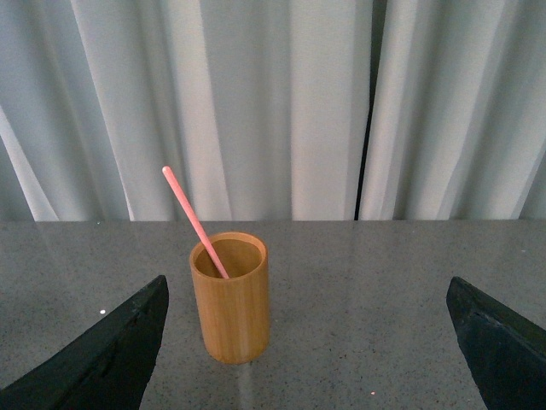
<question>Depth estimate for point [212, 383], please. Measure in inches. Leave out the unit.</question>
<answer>14.3</answer>
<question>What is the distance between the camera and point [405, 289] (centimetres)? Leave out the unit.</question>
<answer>48.5</answer>
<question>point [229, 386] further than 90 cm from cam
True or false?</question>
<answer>False.</answer>
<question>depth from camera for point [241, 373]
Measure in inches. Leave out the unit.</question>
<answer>14.7</answer>
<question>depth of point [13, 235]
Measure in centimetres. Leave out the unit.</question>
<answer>61.0</answer>
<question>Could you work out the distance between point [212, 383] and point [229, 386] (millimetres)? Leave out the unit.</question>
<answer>20</answer>
